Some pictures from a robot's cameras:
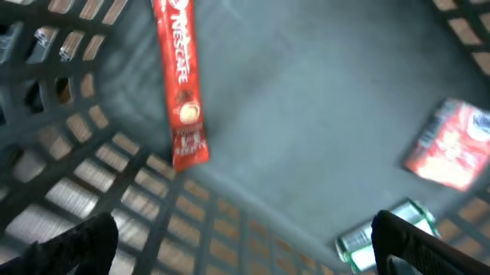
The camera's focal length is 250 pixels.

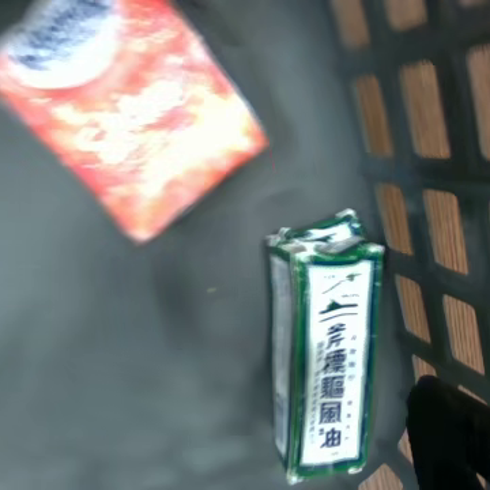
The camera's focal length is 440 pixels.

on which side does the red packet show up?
Left.
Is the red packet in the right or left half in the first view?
Right.
